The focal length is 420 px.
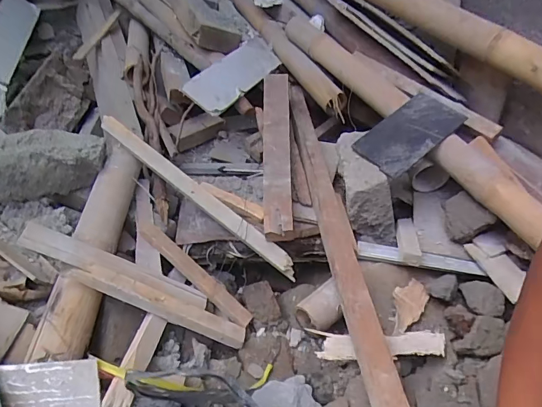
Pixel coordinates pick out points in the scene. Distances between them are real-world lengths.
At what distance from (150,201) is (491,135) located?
66.0 centimetres

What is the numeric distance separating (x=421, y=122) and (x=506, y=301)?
0.343 metres

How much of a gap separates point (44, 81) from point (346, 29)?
80.7 centimetres

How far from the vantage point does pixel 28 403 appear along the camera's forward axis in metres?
0.533

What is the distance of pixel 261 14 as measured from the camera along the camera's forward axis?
48.80 inches

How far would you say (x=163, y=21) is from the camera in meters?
1.226

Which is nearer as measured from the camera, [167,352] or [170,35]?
[167,352]

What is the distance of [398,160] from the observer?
29.29 inches

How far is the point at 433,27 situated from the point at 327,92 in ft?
0.826

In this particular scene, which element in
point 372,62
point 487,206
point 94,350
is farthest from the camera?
point 372,62

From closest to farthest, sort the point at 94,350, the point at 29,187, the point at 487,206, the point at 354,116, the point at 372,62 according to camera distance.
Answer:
the point at 94,350, the point at 487,206, the point at 29,187, the point at 372,62, the point at 354,116

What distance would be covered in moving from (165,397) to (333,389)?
24.1 centimetres

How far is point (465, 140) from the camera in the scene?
78.3cm

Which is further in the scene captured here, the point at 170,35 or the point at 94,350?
the point at 170,35

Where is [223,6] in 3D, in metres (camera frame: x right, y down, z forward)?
(-0.138, -0.577, 1.224)

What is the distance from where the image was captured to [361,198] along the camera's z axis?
74.4cm

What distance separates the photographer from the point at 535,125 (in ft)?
2.750

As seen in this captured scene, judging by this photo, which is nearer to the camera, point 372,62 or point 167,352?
point 167,352

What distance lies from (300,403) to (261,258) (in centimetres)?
27.5

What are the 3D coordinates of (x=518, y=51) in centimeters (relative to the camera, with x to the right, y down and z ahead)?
(43.0, -26.4, 72.6)

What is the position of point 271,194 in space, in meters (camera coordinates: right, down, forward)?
(0.002, -0.016, 0.771)

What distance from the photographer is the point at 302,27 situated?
1.087m

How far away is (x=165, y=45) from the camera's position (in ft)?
3.807
